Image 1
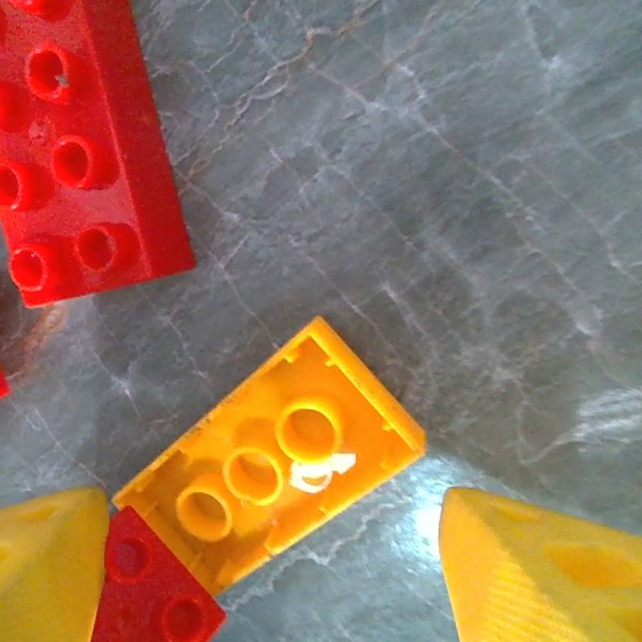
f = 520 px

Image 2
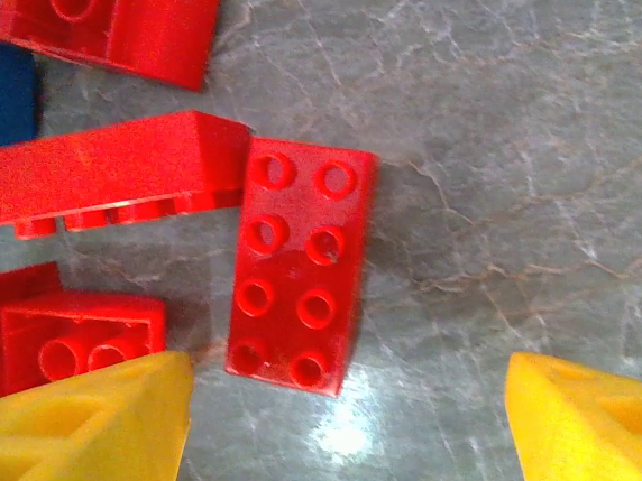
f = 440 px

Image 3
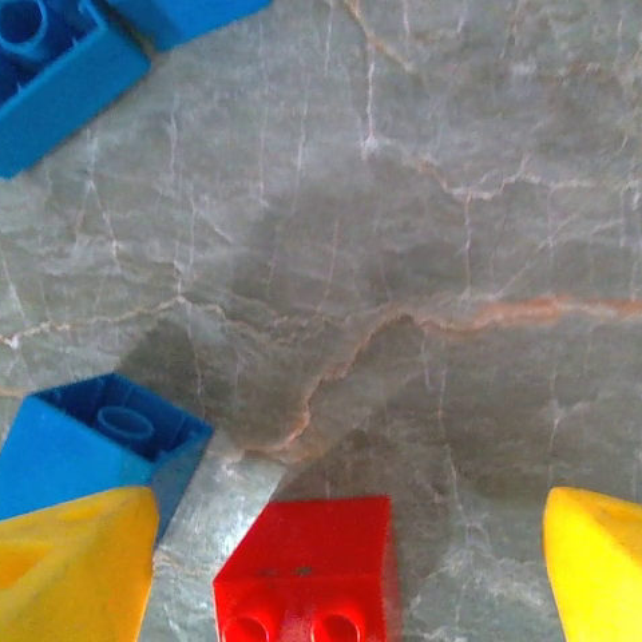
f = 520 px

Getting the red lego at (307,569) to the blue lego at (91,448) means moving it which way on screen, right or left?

left

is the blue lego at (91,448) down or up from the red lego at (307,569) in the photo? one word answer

up

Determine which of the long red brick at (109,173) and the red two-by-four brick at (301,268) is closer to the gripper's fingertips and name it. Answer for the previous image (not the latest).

the red two-by-four brick

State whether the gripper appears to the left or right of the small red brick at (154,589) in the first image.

right

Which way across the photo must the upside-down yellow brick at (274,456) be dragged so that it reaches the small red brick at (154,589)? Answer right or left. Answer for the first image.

left

